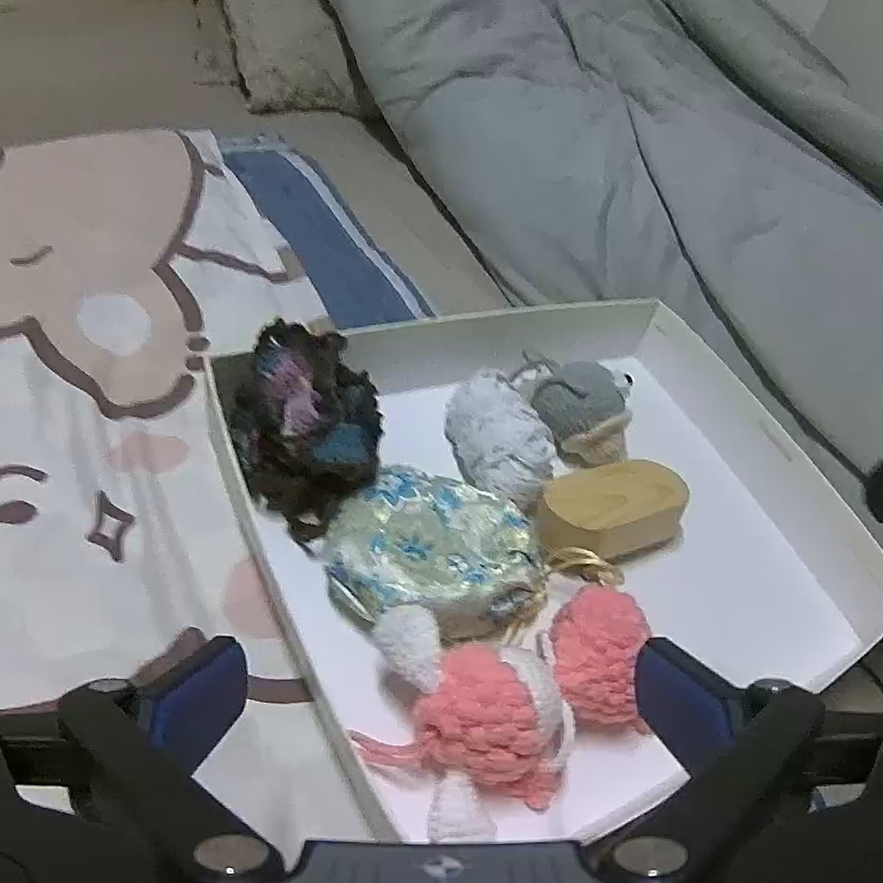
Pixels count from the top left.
To tow the dark yarn scrunchie toward the nearer side edge of the picture, do you pull it right?
Answer: No.
Wiping the photo from its right edge toward its left edge, which gets reached sooner, the grey crochet toy or the dark yarn scrunchie?
Answer: The grey crochet toy.
